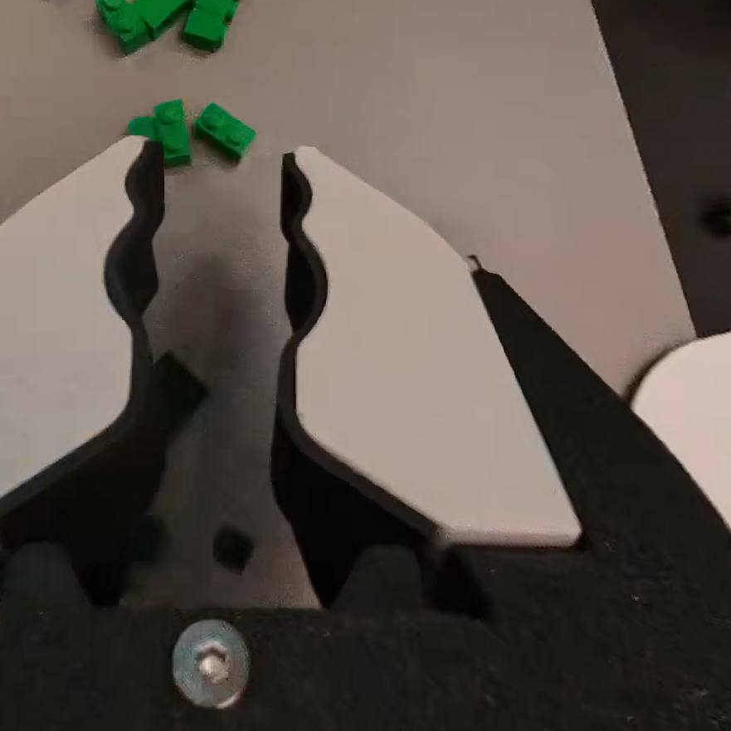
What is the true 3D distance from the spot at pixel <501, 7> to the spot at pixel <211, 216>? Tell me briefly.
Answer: About 109 millimetres, straight-line.
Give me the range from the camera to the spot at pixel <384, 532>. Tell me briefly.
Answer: Around 73 millimetres.
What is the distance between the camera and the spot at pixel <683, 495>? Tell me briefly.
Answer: Roughly 79 millimetres.
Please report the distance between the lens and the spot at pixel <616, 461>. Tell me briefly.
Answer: Somewhere near 80 millimetres.
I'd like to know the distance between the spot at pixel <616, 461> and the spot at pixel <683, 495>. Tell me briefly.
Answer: Around 6 millimetres.
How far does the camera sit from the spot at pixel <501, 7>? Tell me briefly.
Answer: Close to 196 millimetres.
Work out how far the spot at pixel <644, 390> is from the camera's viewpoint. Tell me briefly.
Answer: Approximately 203 millimetres.
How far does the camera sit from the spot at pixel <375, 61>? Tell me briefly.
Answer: 188 millimetres, roughly.
